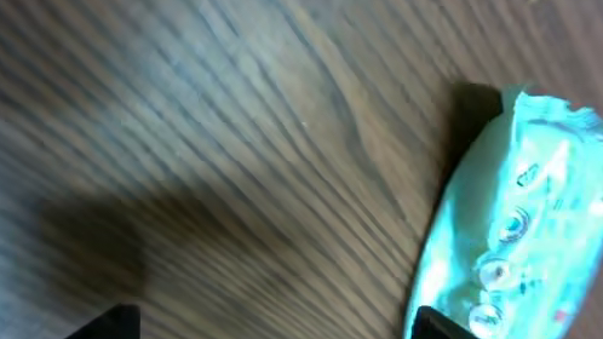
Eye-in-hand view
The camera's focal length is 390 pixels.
- What distance separates the surface at (369,4) from the camera?
- approximately 11.3 centimetres
- the camera and the surface at (319,160) more than 5 centimetres apart?
- yep
- How far back from the lens is the surface at (161,41)?
- approximately 8.9 centimetres
- How far from the camera would you say the surface at (471,63) is?
- approximately 13.8 centimetres
- What's the z-distance of the surface at (471,327) from the camera?
- approximately 13.7 centimetres
- depth from camera for the surface at (351,288)
- approximately 14.1 centimetres
- At what distance from the camera does the surface at (552,216) appear?
- approximately 13.6 centimetres
